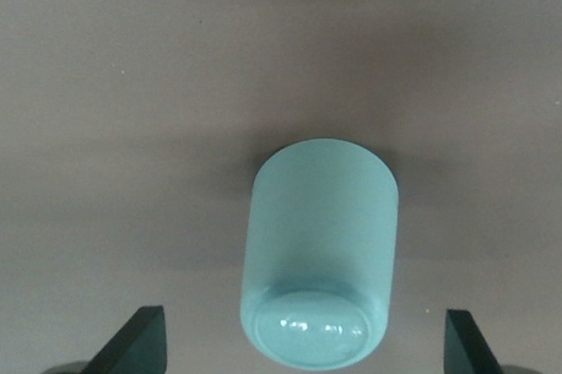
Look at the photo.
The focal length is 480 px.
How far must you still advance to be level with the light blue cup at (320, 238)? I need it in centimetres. 1.9 centimetres ahead.
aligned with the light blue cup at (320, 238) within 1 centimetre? No
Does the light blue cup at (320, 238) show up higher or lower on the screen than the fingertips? In the camera image, the light blue cup at (320, 238) appears higher than the fingertips.
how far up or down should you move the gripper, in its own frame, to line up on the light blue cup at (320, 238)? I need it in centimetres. Go 2.3 centimetres up.
